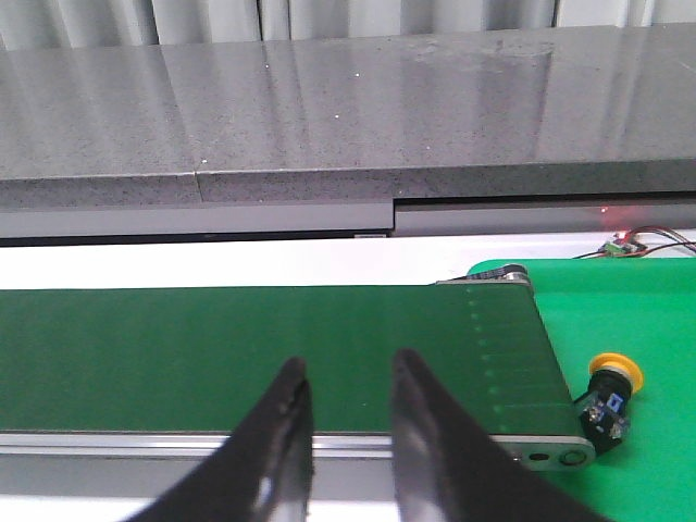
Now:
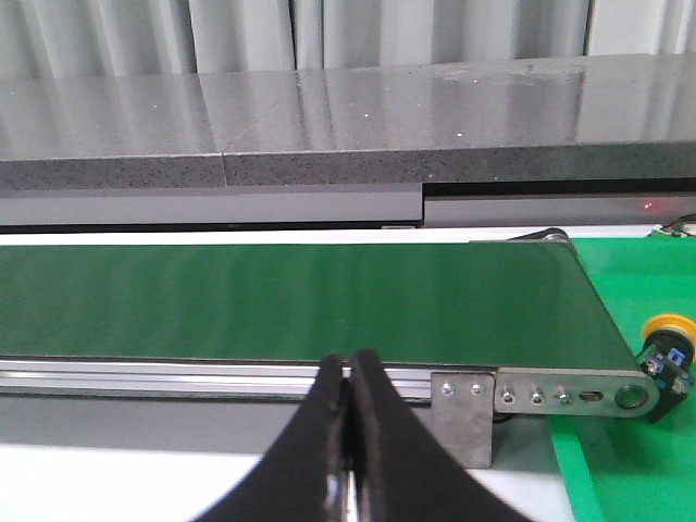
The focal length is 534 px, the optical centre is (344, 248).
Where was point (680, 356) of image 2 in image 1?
[618, 400]
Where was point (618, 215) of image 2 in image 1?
[575, 223]
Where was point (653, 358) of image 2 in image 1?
[594, 405]
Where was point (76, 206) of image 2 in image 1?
[50, 219]
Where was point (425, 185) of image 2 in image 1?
[396, 199]
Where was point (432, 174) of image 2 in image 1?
[402, 190]
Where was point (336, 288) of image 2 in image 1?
[315, 342]
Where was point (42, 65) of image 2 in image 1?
out of view
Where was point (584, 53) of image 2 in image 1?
[553, 24]
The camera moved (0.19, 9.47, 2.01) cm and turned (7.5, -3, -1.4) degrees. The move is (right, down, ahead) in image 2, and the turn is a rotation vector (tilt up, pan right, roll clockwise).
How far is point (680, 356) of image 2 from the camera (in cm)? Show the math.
Same point in image 1: (618, 400)
Lens distortion: small
Without the rotation = (618, 400) rotated by (-7.5, 3, 1.4) degrees = (664, 493)
Parallax in y = 493 − 356 = 137 px
Pixels from centre = 493 − 248 = 245 px
Depth = (focal length × move down − pixels from centre × move ahead) ÷ parallax = (534 × 9.47 − 245 × 2.01) ÷ 137 = (5056.98 − 492.45) ÷ 137 = 4564.53 ÷ 137 = 33.3 cm
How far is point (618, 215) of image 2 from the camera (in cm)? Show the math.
Same point in image 1: (575, 223)
Lens distortion: small
Without the rotation = (575, 223) rotated by (-7.5, 3, 1.4) degrees = (610, 299)
Parallax in y = 299 − 215 = 84 px
Pixels from centre = 299 − 248 = 51 px
Depth = (focal length × move down − pixels from centre × move ahead) ÷ parallax = (534 × 9.47 − 51 × 2.01) ÷ 84 = (5056.98 − 102.51) ÷ 84 = 4954.47 ÷ 84 = 59.0 cm
